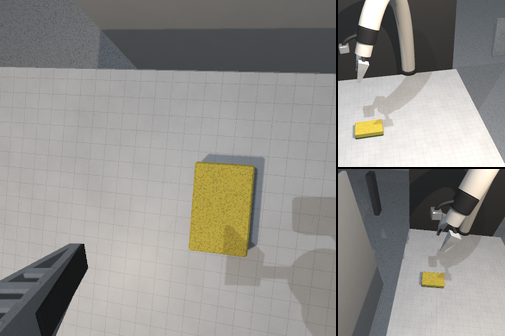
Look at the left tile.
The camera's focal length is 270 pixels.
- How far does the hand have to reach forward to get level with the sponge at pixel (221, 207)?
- 0.219 metres
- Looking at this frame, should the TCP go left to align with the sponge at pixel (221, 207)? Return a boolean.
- False
